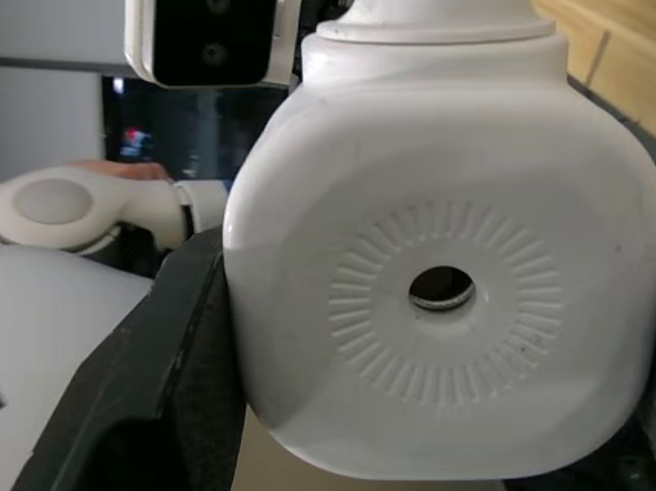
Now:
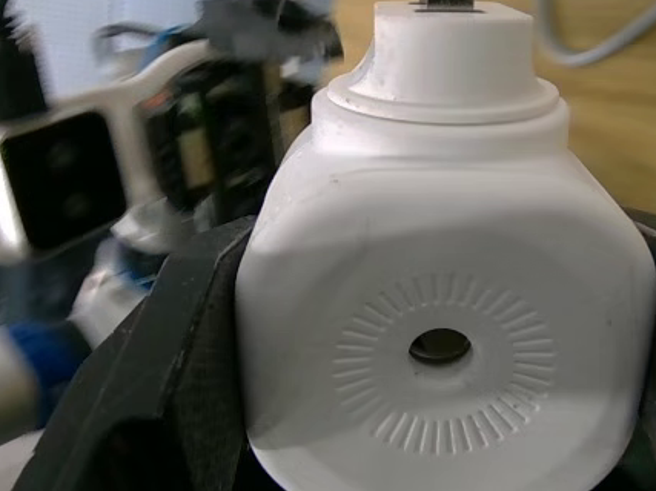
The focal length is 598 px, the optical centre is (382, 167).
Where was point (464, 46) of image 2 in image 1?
moved
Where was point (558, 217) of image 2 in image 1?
moved
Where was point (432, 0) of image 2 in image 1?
on the gripper
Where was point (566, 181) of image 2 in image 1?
moved
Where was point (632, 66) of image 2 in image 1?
out of view
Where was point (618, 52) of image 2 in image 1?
out of view
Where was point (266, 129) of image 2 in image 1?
out of view
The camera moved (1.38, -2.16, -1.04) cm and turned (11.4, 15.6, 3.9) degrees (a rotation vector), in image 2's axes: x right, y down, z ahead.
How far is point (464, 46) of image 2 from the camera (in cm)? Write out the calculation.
In image 1: it moved, so can't triangulate
Estimated depth ~ 7.5 cm
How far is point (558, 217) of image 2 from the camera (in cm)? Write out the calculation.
In image 1: it moved, so can't triangulate
Estimated depth ~ 7.2 cm
